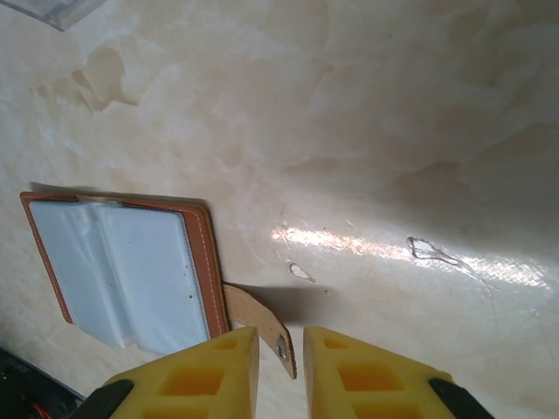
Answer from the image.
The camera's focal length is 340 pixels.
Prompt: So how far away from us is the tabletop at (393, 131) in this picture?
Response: 11 centimetres

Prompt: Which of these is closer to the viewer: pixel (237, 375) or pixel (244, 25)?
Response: pixel (237, 375)

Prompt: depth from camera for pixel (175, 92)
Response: 14 centimetres

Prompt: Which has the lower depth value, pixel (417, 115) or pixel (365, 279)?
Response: pixel (417, 115)

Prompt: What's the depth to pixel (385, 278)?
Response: 13 centimetres

